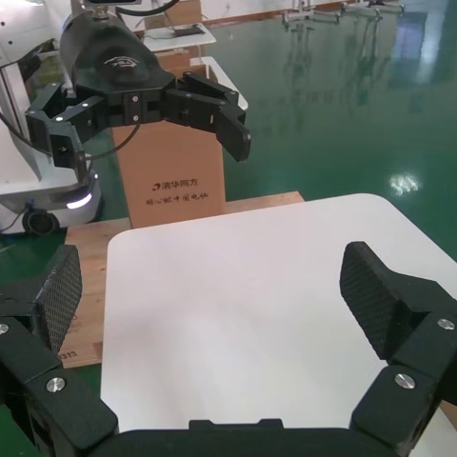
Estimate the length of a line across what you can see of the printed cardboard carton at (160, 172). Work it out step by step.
Actual size: about 35.6 cm
Edges: (121, 179), (223, 163)
Apparent size = sqrt((223 - 121)^2 + (179 - 163)^2) = 103 px
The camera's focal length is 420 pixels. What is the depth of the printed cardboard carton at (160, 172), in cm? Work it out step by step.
Distance = focal length * actual size / apparent size = 420 * 35.6 / 103 = 145.2 cm
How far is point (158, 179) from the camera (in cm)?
145.2
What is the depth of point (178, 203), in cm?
151.7
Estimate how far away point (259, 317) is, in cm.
59.5
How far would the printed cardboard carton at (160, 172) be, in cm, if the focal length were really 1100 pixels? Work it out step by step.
Distance = focal length * actual size / apparent size = 1100 * 35.6 / 103 = 380.2 cm
